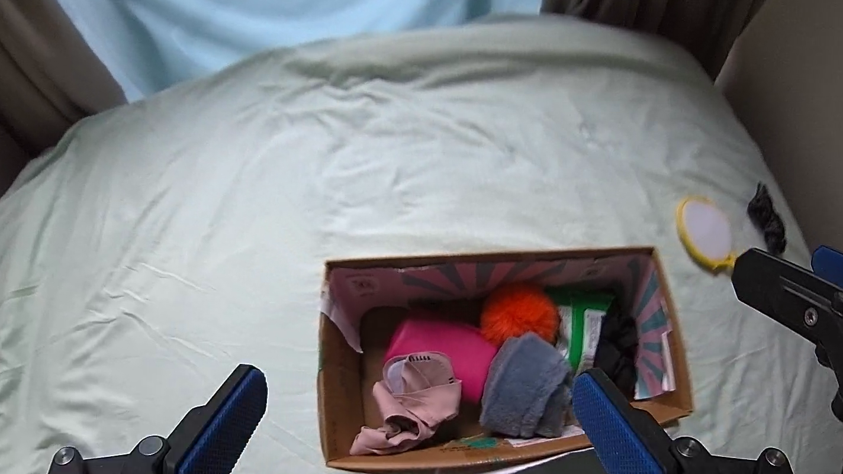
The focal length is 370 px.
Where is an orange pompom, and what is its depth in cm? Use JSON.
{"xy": [519, 312], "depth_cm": 31.7}
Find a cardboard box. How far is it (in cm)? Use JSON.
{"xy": [679, 377], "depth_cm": 25.6}
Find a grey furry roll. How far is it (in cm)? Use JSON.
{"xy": [525, 392], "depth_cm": 26.8}
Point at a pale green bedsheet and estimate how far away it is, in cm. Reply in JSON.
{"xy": [244, 235], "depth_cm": 42.4}
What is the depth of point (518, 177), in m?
0.45
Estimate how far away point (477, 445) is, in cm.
27.4
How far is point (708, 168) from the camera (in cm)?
44.3
